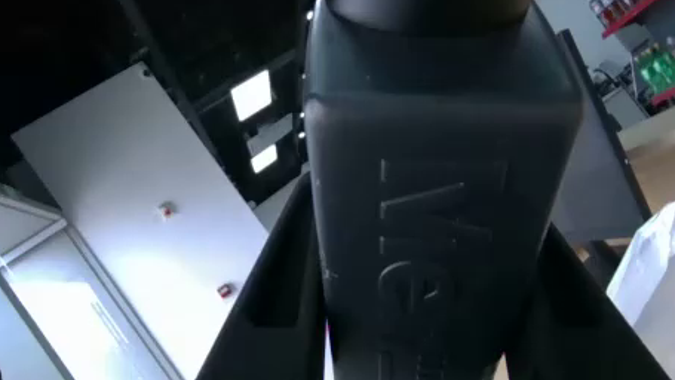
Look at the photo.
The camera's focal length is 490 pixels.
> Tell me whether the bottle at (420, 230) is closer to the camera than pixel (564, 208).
Yes.
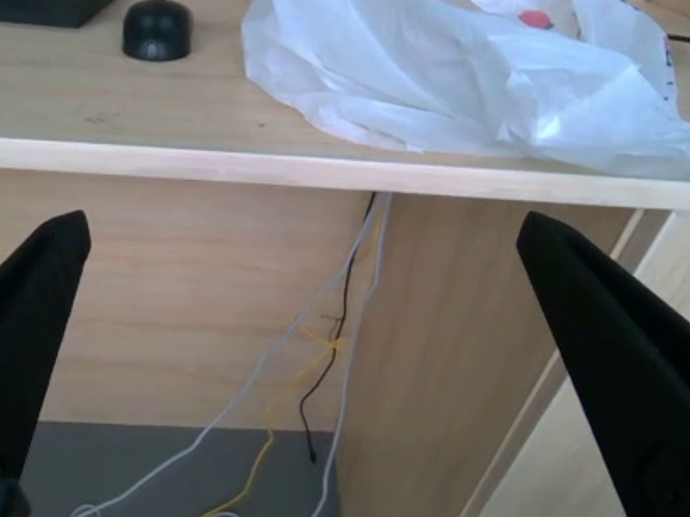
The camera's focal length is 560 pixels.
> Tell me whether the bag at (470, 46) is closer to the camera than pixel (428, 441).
Yes.
